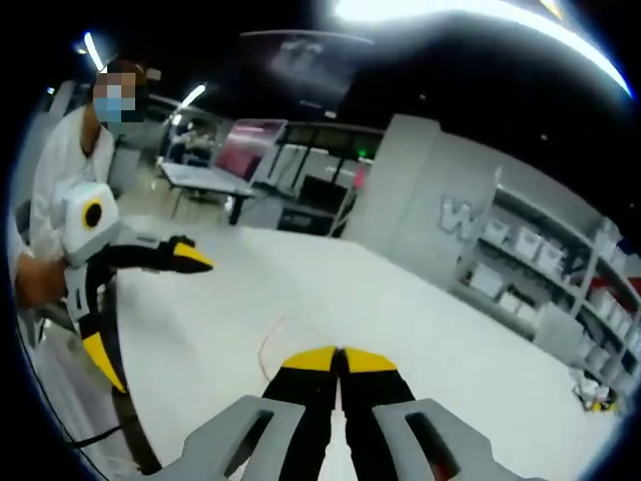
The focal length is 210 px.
Tell me which of the spot at (x=484, y=155) and the bag at (x=268, y=351) sits nearer to the lens.
the bag at (x=268, y=351)
Give the depth of the spot at (x=248, y=216) relative to the camera. (in feet)
6.3 feet
Guess how far the spot at (x=471, y=158) is from the lens. (in feet)
5.6 feet
From where the camera stands, is the spot at (x=249, y=228) or the spot at (x=181, y=156) closer?
the spot at (x=249, y=228)
Is it the case that the spot at (x=384, y=69) is closer to the camera than the spot at (x=185, y=102)?
yes
The spot at (x=471, y=158) and the bag at (x=268, y=351): distance? (in feet)
7.8 feet
